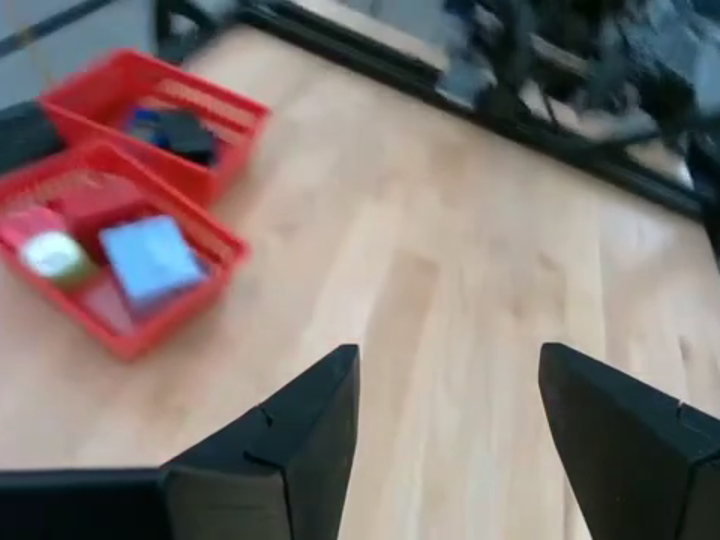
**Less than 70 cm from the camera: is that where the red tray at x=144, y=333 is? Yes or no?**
Yes

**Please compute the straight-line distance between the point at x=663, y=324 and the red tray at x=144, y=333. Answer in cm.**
52.1

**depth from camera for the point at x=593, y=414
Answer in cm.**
7.8

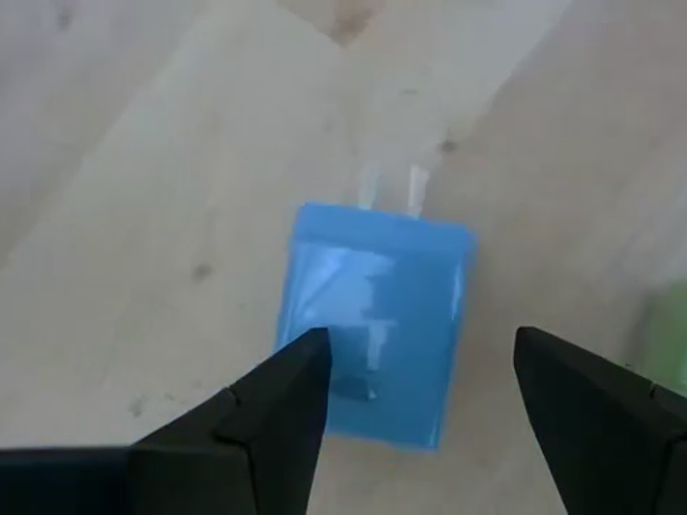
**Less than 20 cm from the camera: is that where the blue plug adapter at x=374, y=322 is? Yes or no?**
Yes

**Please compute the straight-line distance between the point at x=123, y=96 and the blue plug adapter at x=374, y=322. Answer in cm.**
12.1

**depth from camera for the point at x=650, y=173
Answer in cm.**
13.7

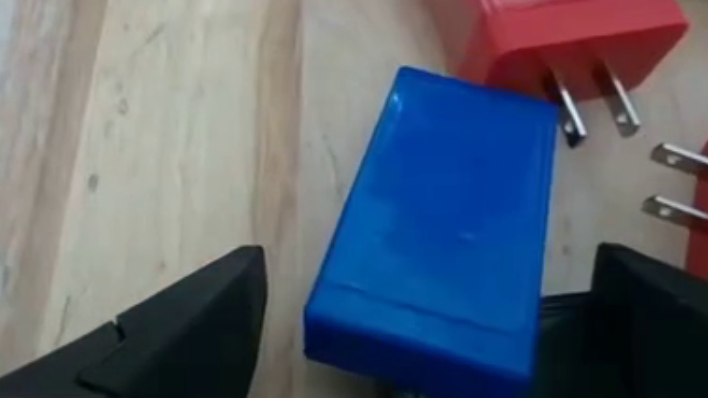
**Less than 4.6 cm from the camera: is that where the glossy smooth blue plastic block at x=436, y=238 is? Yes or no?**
No

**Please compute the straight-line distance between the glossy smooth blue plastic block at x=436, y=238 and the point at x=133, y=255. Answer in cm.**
6.2

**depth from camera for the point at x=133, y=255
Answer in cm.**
12.1

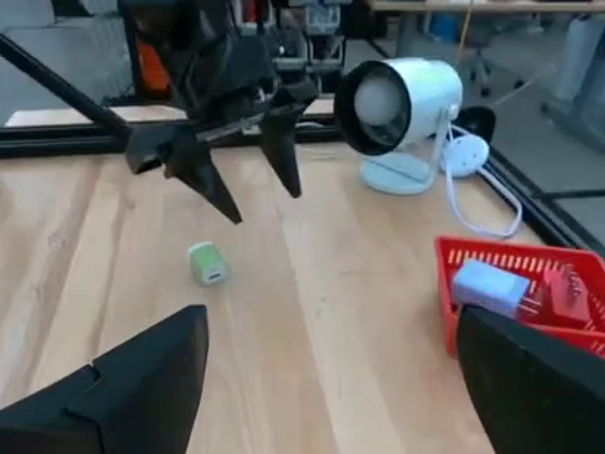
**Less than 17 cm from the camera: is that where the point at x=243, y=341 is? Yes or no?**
No

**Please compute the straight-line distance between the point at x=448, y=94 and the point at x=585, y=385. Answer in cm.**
55.7

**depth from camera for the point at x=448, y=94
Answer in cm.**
57.6

